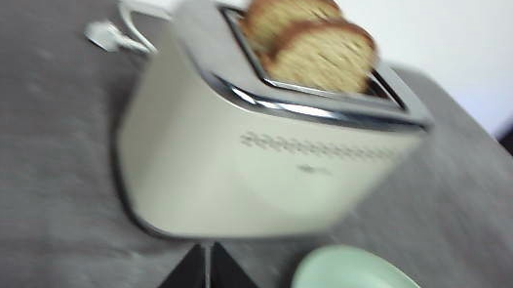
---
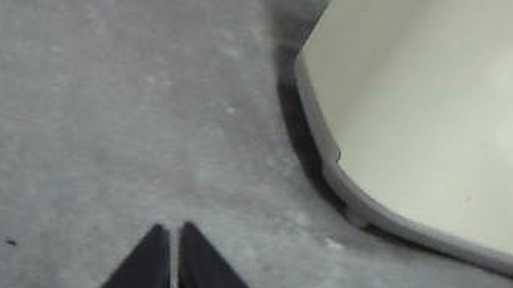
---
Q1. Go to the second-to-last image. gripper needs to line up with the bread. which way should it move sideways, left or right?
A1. right

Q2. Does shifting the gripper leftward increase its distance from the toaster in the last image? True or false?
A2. true

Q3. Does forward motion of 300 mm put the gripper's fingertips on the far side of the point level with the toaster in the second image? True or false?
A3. true

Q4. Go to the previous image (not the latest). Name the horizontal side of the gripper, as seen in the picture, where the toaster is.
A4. right

